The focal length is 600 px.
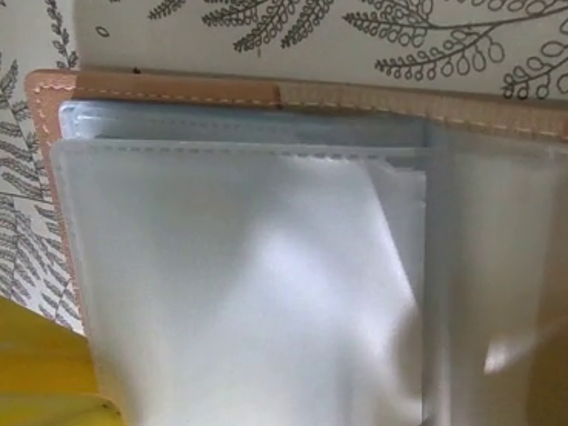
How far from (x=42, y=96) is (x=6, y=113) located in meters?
0.016

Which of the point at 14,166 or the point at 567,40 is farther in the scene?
the point at 14,166

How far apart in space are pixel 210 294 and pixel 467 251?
4.4cm

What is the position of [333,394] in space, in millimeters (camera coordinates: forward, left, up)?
(97, -8, -30)

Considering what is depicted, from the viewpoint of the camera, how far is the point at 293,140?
0.089 metres

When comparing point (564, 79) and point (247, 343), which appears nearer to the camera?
point (564, 79)

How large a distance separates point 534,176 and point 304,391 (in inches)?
2.03

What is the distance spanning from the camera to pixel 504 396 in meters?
0.086

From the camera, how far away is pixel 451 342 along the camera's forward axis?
0.087m

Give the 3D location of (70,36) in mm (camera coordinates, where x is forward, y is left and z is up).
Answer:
(122, 41, 34)

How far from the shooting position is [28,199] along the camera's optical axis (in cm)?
15.0

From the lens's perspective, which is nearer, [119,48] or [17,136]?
[119,48]

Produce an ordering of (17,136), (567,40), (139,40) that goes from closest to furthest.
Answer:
(567,40) < (139,40) < (17,136)

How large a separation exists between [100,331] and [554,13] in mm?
84

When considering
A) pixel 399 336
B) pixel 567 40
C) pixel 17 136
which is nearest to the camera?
pixel 567 40

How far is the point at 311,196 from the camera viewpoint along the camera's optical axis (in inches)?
3.41

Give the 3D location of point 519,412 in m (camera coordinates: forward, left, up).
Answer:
(0.086, -0.035, -0.030)

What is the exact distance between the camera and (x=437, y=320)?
0.285 ft

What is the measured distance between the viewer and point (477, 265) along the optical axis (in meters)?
0.081

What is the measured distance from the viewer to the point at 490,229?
0.258 ft

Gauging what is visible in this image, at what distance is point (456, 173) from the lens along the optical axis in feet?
0.259

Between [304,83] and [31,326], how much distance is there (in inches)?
2.49
